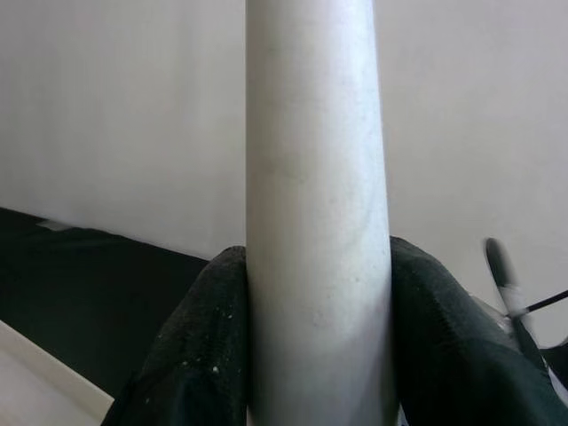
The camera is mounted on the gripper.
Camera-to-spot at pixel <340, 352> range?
2.6 in
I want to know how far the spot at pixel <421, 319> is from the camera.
2.6 in
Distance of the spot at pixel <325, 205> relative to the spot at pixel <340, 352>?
1.1 in
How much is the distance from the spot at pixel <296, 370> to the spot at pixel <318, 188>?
1.4 in
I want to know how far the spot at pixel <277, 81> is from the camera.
2.9 in
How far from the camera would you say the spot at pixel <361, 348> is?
2.7 in
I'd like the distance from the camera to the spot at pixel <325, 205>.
2.7 in
